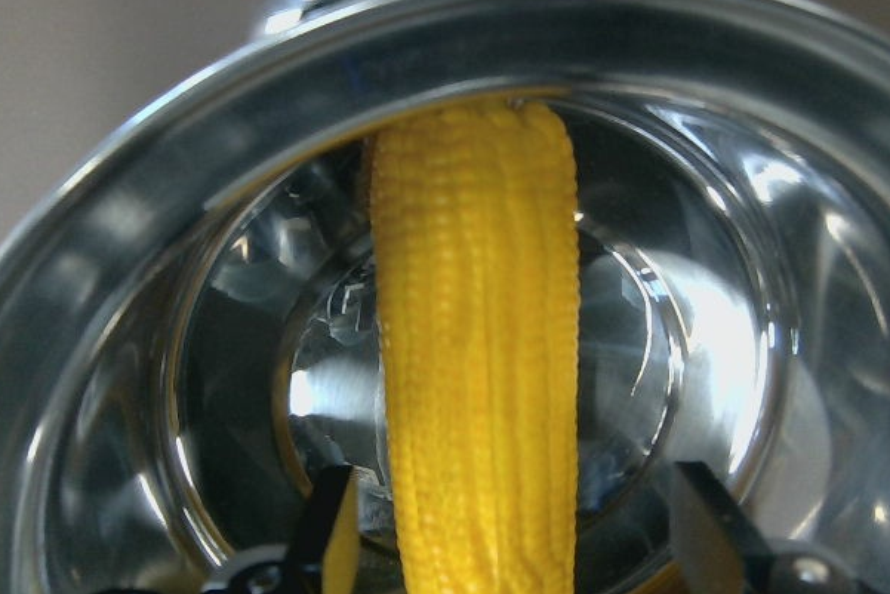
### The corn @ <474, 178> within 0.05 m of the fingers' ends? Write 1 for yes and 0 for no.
0

